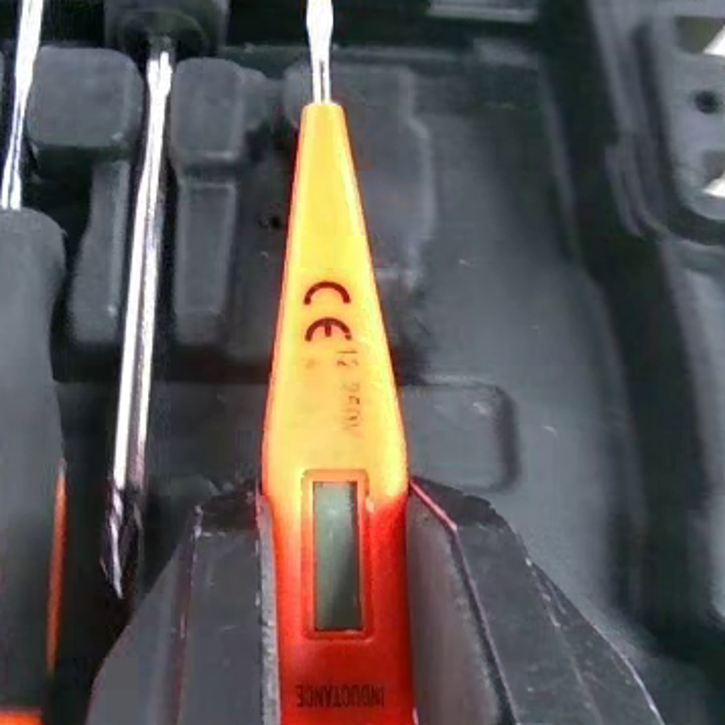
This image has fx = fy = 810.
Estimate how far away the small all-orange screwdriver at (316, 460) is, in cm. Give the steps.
Actual size ≈ 1.6 cm
Edge pixels: (264, 462), (406, 458)
Size in the image = √((406 − 264)² + (462 − 458)²) = 142 px
Depth = focal length × actual size / size in the image = 810 × 1.6 / 142 = 9.1 cm
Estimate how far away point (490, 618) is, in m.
0.067
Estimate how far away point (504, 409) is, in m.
0.135
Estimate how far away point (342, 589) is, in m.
0.086
